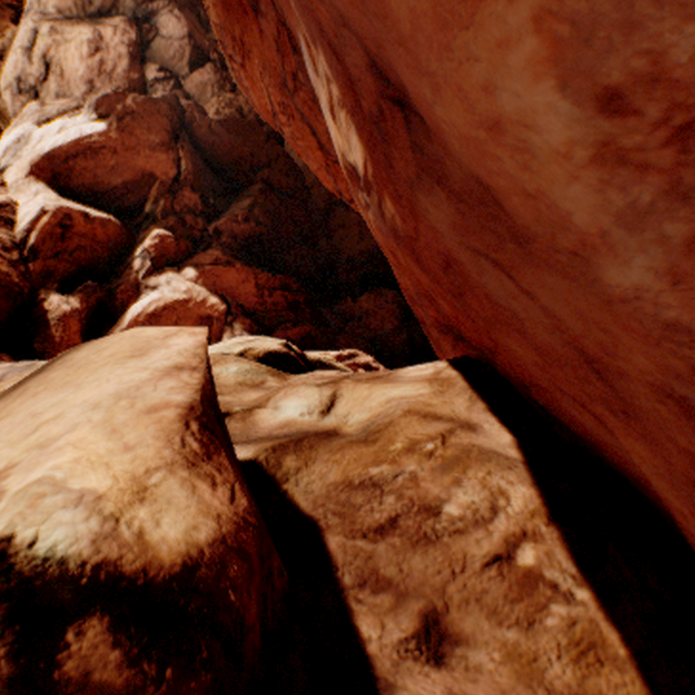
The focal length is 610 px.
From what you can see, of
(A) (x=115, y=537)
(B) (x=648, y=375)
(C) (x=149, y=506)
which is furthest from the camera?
(B) (x=648, y=375)

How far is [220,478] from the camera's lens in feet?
11.9

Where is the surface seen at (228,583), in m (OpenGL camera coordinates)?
(-0.64, -1.23, -3.18)

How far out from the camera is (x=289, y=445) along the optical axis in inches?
256

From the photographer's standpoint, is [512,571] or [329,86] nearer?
[512,571]

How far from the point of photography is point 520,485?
626 centimetres

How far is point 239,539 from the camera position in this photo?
341 centimetres

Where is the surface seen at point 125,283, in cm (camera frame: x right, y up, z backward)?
(-751, 215, -1965)

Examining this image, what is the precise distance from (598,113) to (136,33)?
31921 mm

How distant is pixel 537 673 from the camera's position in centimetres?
513

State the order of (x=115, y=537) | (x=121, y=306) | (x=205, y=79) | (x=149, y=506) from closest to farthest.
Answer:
(x=115, y=537) → (x=149, y=506) → (x=121, y=306) → (x=205, y=79)

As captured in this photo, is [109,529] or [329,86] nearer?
[109,529]

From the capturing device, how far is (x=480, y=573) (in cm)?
563

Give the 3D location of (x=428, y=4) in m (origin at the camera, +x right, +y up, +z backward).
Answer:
(0.39, 1.73, -3.09)

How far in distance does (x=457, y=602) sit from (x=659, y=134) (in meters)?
4.11

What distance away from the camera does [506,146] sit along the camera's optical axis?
3.48 m

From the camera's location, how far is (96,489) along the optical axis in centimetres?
320

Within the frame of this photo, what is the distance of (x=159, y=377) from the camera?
4.35 metres

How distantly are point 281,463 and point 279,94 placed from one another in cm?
746

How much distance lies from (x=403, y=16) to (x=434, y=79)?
0.40 metres

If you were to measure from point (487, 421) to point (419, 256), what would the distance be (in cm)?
198

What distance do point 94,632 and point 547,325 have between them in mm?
3768

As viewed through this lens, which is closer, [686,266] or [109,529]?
[109,529]
